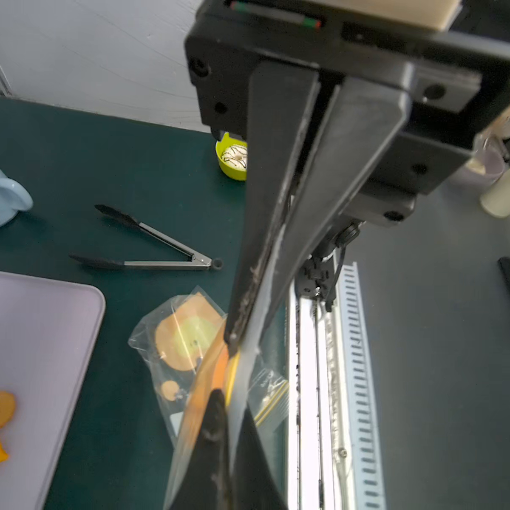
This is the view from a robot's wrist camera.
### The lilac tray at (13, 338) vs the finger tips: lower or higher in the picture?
Higher.

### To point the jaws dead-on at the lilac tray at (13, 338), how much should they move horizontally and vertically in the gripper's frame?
30.7 cm left and 21.2 cm down.

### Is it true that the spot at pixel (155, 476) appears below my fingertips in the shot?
Yes.

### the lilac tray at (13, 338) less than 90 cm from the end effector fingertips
Yes.

